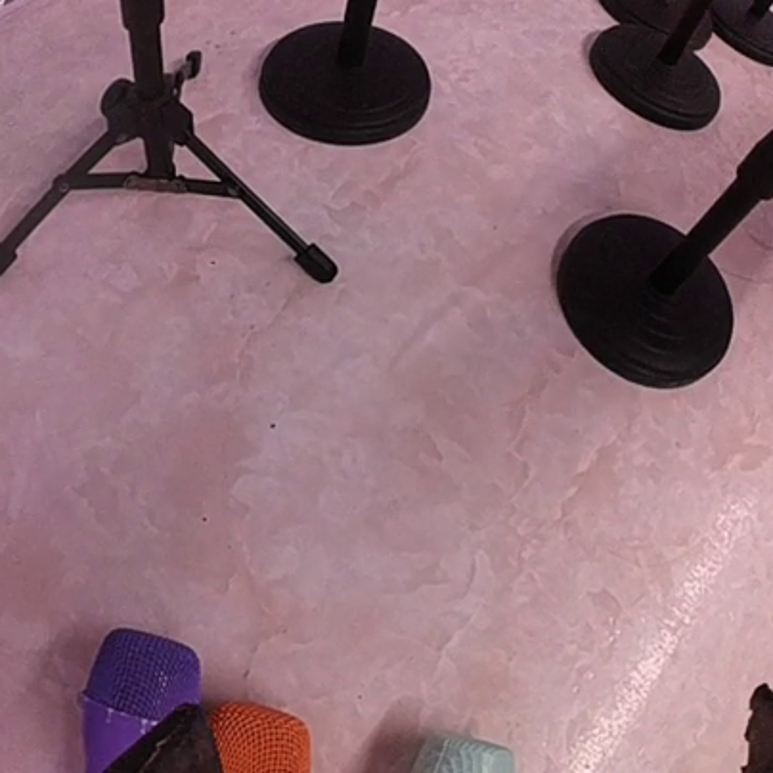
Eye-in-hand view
To centre the short round-base stand at pixel (659, 339) by trimming the frame, which side should I trim, left or right?
left
Which vertical edge of the picture, right or left, is furthest from the short round-base stand at pixel (659, 339)?
left
